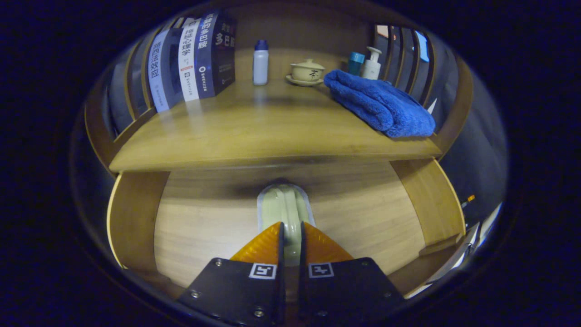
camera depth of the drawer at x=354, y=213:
8 inches
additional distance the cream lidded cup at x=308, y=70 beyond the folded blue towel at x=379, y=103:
4 inches
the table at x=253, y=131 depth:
6 inches
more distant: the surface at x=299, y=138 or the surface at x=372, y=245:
the surface at x=372, y=245
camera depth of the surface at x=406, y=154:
6 inches
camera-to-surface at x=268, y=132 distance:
6 inches
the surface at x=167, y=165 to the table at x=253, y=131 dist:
4 inches
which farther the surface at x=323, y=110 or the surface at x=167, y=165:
the surface at x=323, y=110
